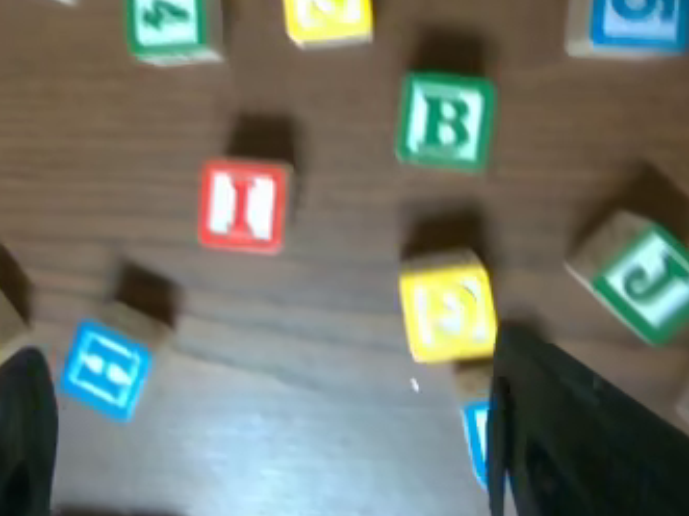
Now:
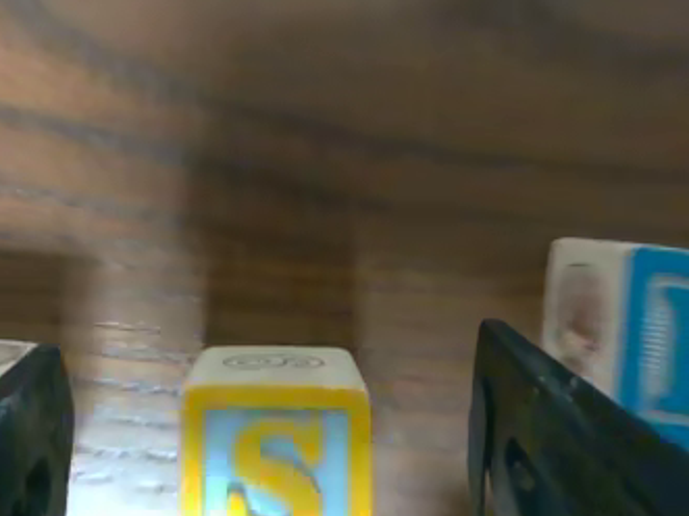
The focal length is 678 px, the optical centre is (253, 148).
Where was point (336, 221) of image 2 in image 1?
out of view
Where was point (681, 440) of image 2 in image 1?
on the gripper
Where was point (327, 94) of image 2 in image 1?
out of view
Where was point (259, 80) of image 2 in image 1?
out of view
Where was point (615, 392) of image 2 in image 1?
out of view
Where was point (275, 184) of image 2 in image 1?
out of view
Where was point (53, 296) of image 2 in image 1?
out of view
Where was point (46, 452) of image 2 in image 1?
on the gripper
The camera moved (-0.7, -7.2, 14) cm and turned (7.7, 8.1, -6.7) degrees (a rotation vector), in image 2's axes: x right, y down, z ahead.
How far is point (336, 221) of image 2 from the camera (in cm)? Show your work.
Same point in image 1: out of view, so can't triangulate
Depth by eye: about 13.8 cm
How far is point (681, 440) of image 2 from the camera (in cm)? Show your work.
Same point in image 1: it moves with the camera, so can't triangulate
Depth by eye: about 10.1 cm
